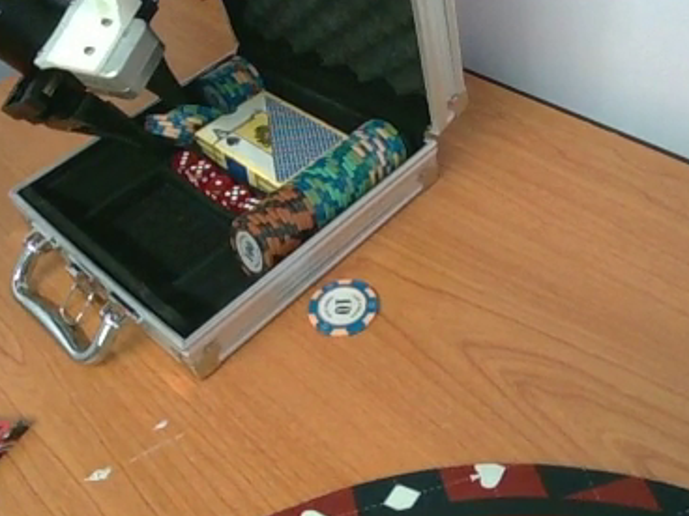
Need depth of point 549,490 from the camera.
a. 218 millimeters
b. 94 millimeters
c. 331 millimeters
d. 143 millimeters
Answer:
c
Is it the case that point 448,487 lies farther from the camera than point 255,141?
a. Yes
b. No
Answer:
b
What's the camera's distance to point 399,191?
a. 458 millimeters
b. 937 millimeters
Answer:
a
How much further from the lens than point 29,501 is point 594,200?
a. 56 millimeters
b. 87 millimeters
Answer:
b
